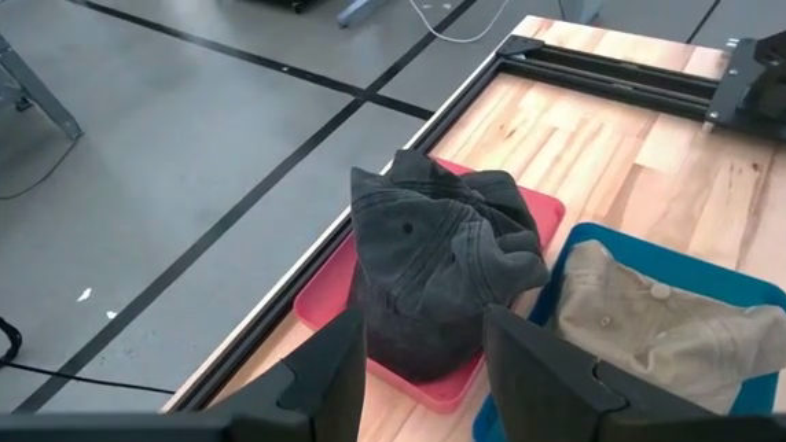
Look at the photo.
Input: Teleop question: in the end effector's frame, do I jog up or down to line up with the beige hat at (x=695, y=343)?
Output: Down
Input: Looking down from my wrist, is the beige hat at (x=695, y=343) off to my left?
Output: No
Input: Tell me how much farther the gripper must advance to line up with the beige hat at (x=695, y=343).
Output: Around 7.7 inches
